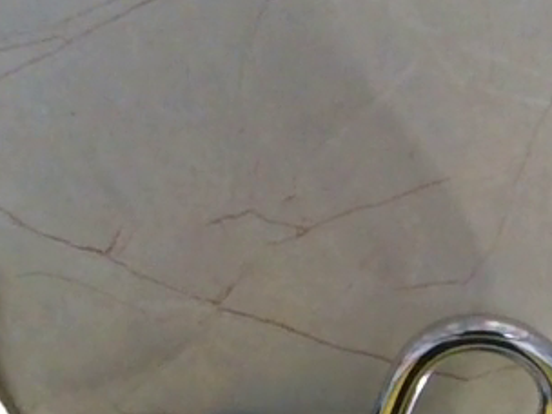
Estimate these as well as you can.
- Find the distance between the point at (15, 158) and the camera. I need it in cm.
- Around 8.6 cm
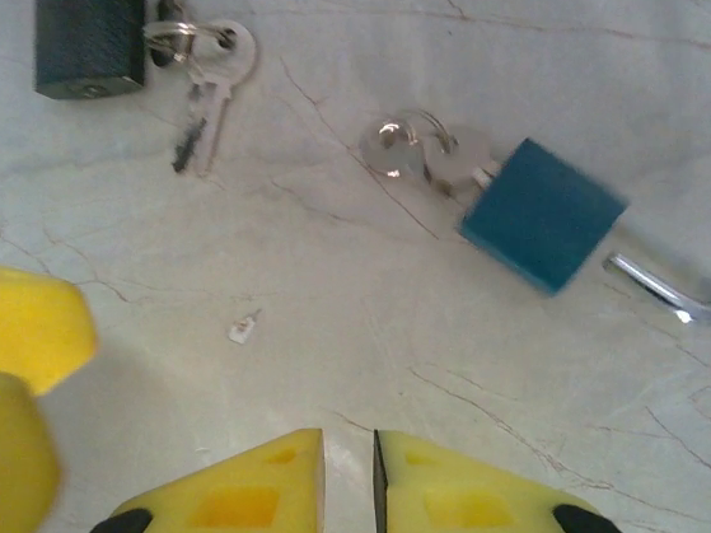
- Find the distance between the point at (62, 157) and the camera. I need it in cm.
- Around 14.4 cm
